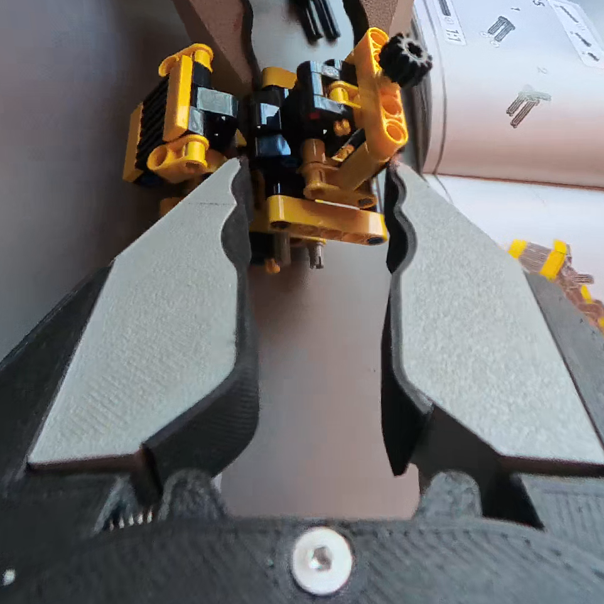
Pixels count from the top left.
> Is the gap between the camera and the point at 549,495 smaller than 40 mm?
No.
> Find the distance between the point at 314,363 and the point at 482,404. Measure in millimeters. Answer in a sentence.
The estimated distance from the point at 482,404 to the point at 314,363 is 98 mm.
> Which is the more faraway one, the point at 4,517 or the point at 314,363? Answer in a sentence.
Out of the point at 4,517 and the point at 314,363, the one further from the camera is the point at 314,363.
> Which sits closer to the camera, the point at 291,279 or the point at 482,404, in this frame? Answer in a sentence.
Of the point at 291,279 and the point at 482,404, the camera is closer to the point at 482,404.
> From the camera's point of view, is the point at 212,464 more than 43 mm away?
Yes.
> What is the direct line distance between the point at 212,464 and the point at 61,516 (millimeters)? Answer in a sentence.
Between the point at 212,464 and the point at 61,516, the distance is 20 mm.
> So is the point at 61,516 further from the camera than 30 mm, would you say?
Yes.
